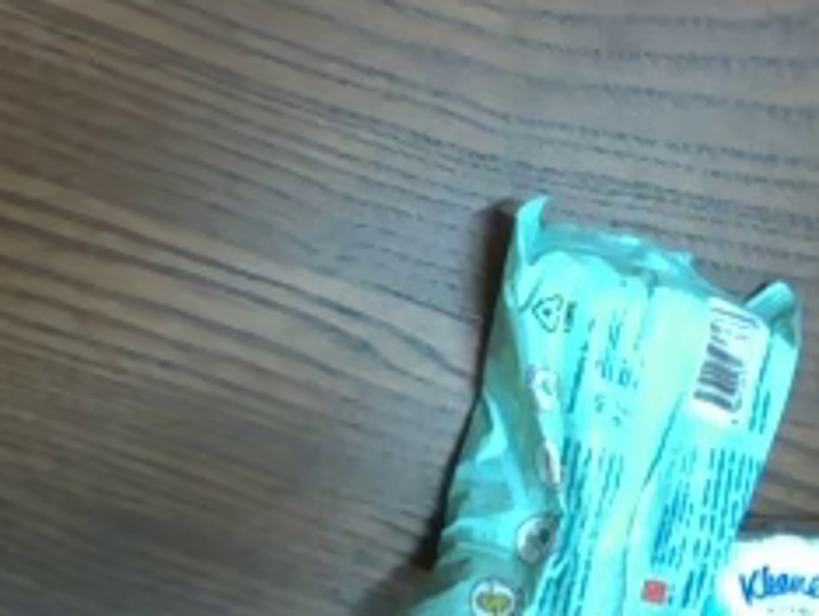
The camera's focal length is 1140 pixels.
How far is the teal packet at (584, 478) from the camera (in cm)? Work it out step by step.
Actual span ≈ 6.8 cm
Edges: (465, 441), (735, 526)
Span in pixels = √((735 - 465)² + (526 - 441)²) = 283 px
Depth = focal length · actual span / span in pixels = 1140 · 6.8 / 283 = 27.4 cm
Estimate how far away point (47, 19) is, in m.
0.27
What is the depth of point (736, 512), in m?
0.27
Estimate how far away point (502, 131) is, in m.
0.28
